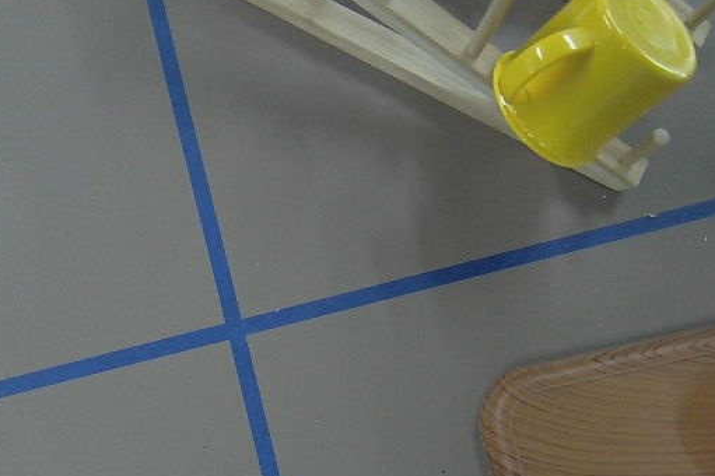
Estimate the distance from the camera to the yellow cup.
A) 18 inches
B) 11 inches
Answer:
B)
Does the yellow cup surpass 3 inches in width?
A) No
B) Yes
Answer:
A)
